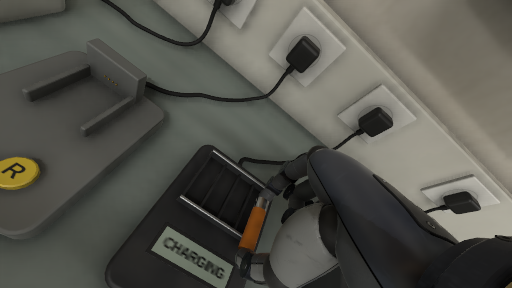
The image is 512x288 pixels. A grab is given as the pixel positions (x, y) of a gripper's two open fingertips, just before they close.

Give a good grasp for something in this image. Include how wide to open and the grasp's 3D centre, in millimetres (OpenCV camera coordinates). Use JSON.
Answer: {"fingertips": [[52, 66], [129, 119]], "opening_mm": 75, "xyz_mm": [-149, -46, 182]}

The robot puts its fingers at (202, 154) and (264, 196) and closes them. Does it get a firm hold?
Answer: Yes

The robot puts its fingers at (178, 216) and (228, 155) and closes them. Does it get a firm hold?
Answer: Yes

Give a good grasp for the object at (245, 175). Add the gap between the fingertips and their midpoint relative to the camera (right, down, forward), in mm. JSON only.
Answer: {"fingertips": [[186, 167], [253, 212]], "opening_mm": 86, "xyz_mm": [-37, 49, 210]}

